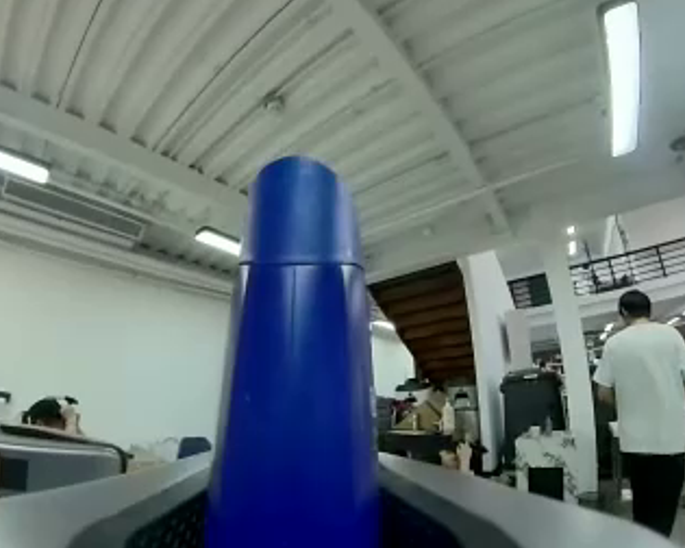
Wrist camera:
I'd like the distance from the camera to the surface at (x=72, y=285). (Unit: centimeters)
262.8 cm
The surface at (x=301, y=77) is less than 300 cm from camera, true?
yes
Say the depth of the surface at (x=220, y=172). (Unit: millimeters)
2415 mm
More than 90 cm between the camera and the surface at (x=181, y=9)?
yes
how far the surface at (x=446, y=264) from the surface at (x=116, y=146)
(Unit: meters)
3.709 m
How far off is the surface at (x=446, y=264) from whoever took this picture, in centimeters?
412.1 cm
